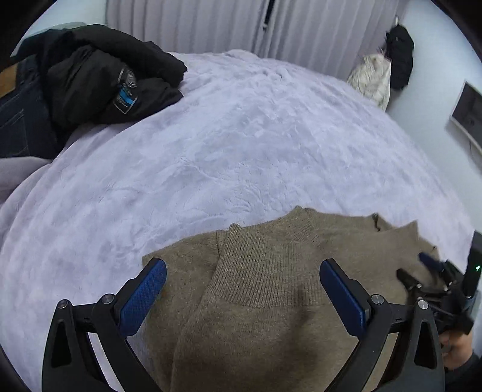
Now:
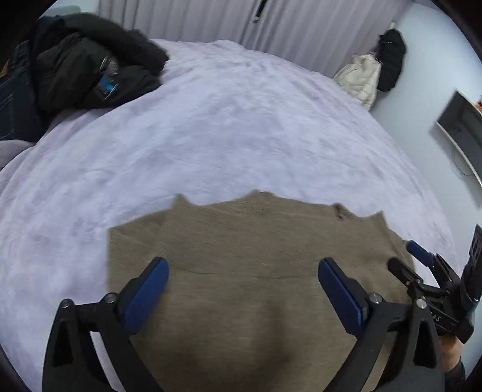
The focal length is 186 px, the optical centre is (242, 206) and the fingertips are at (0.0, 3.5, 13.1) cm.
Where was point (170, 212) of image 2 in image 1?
[213, 235]
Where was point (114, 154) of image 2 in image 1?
[140, 172]
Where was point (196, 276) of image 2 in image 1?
[237, 298]
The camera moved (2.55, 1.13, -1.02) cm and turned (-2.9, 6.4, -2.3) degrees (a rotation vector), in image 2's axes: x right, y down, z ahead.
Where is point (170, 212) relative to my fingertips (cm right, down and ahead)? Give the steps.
Same point in image 1: (213, 235)
Lens distortion: too large to triangulate
Depth by eye ≈ 18.4 cm
Right of the camera ≈ -7.5 cm
Down from the camera ≈ 0.6 cm
From the fingertips = (right, down, depth) - fingertips = (-7.5, 0.6, 18.4) - (0.0, 3.5, 13.1) = (-7.5, -2.9, 5.3) cm
Between the fingers? no
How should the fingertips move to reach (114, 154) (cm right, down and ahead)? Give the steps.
Same point in image 1: (140, 172)
Lens distortion: too large to triangulate
Depth by eye ≈ 22.0 cm
Right of the camera ≈ -19.0 cm
Down from the camera ≈ -7.6 cm
From the fingertips = (right, down, depth) - fingertips = (-19.0, -7.6, 22.0) - (0.0, 3.5, 13.1) = (-19.0, -11.1, 8.9) cm
Between the fingers? no
